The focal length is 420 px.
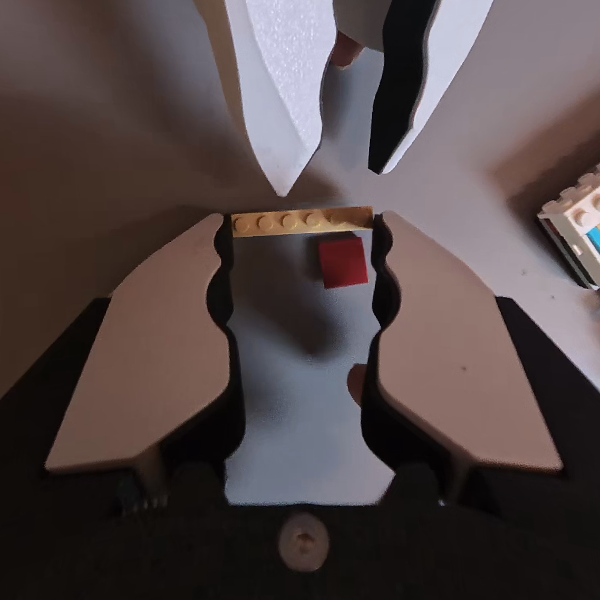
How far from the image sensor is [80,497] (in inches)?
2.45

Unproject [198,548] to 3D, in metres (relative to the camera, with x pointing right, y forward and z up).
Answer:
(-0.012, 0.054, -0.028)

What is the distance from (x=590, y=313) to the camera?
160 millimetres

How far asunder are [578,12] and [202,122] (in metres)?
0.144

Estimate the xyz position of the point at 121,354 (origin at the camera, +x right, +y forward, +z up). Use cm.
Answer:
(-3.3, 8.1, -0.9)

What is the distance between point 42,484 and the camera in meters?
0.064

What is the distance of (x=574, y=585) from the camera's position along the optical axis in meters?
0.051

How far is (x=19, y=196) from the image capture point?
15.0 centimetres

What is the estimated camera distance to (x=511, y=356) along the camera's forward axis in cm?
8.0

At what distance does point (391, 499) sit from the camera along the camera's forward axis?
63 mm

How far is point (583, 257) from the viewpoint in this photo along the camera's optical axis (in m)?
0.142

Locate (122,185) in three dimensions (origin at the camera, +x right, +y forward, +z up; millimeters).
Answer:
(-65, 150, 43)

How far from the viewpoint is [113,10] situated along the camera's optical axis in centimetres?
13.9
